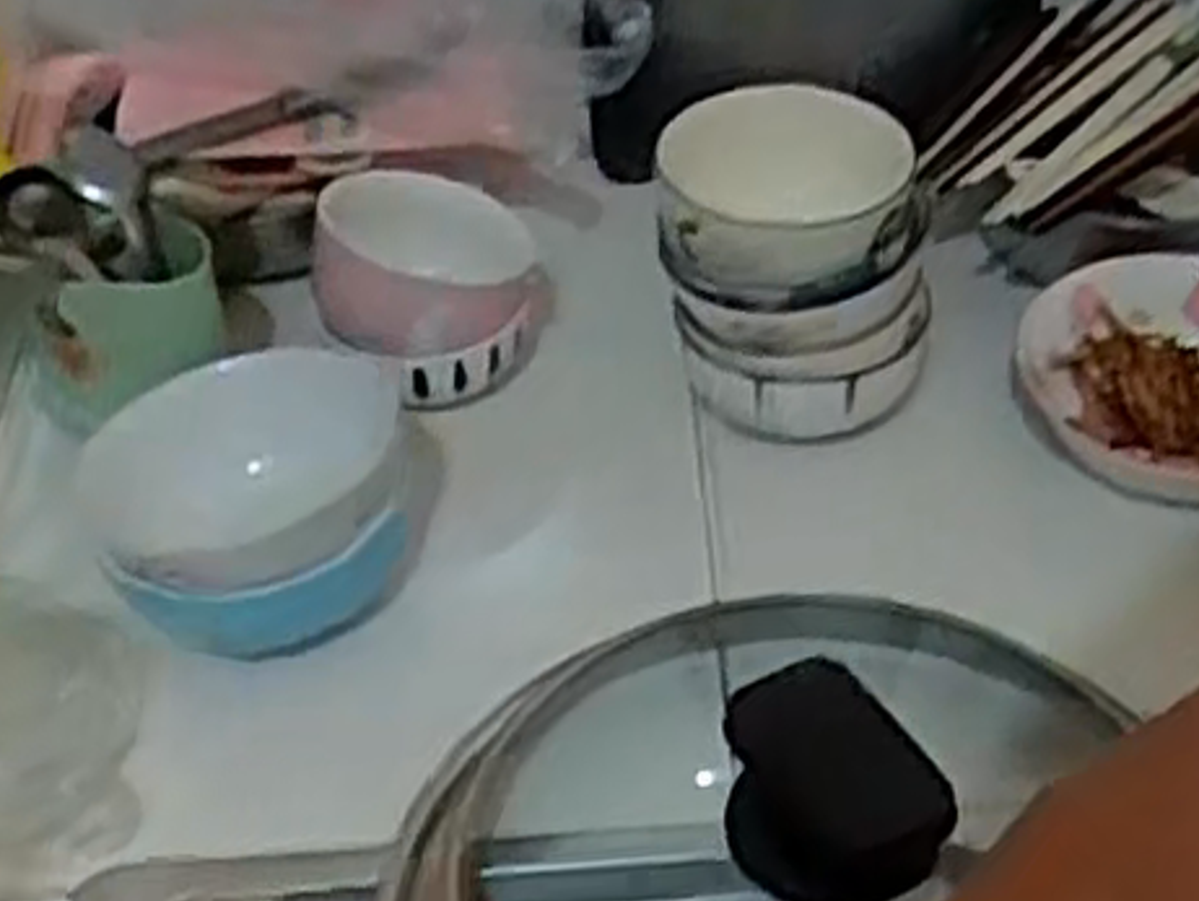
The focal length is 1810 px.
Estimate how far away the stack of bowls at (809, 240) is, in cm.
88.5
